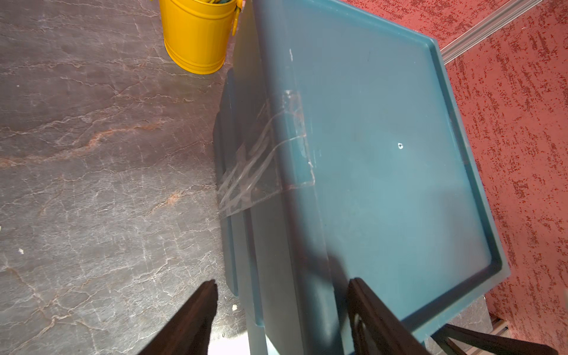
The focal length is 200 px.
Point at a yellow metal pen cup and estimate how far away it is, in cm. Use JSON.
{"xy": [196, 22], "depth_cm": 24.3}
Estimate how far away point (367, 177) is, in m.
0.119
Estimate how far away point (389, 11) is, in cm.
48.6
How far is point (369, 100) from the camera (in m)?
0.135
